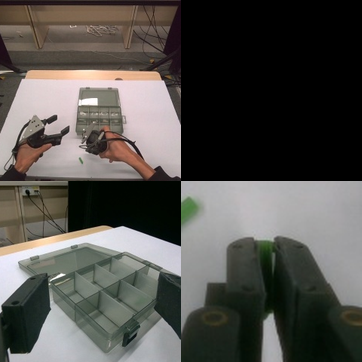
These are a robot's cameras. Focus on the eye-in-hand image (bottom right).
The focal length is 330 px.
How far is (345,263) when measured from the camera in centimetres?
14.4

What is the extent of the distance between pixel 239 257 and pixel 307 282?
0.82 inches

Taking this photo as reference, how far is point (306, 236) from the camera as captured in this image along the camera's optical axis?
0.14 m

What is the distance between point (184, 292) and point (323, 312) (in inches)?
3.05

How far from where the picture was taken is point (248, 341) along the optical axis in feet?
0.25

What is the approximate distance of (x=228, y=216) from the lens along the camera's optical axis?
0.14m

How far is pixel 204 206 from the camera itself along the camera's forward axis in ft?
0.45

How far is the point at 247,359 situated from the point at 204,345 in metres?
0.02

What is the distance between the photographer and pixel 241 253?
9.0 centimetres

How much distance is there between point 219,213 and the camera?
139mm

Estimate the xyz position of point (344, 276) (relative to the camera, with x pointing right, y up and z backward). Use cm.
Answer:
(3.0, -0.2, -14.3)

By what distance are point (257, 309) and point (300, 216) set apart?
7.8cm

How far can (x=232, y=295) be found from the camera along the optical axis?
73mm

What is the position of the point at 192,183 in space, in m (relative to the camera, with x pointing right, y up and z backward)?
(-0.034, 0.038, -0.138)

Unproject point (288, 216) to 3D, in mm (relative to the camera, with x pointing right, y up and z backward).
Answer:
(7, 24, -142)

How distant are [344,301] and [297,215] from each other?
0.04 m

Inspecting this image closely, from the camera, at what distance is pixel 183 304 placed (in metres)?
0.14
